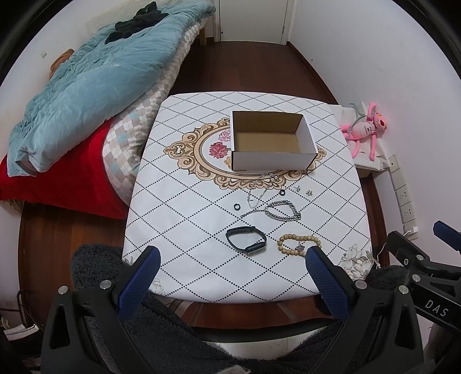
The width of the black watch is 72 millimetres.
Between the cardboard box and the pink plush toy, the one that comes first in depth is the cardboard box.
